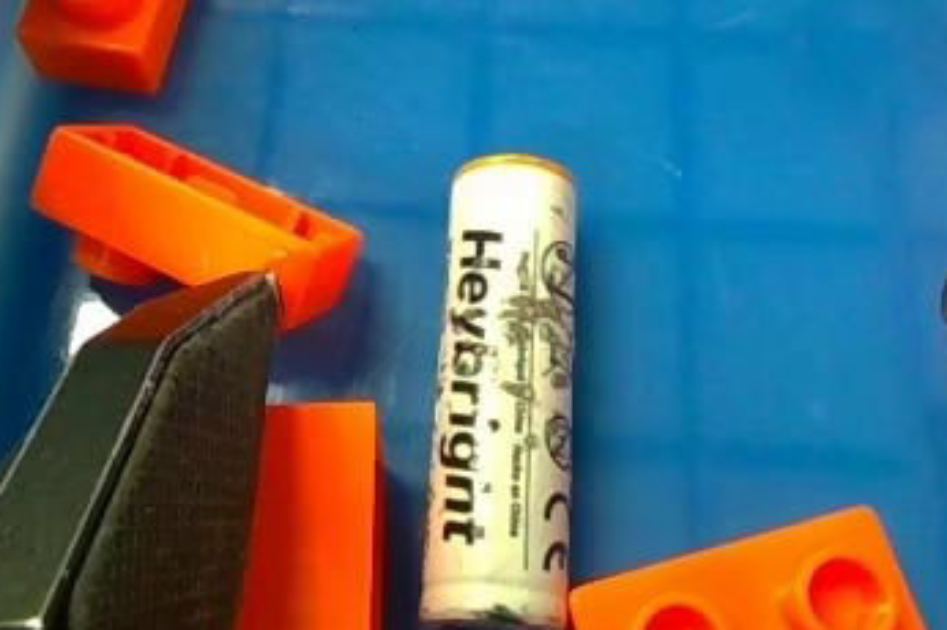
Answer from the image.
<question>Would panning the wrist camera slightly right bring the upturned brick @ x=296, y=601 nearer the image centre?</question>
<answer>No.</answer>
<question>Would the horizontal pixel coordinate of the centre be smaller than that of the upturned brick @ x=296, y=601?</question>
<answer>No.</answer>
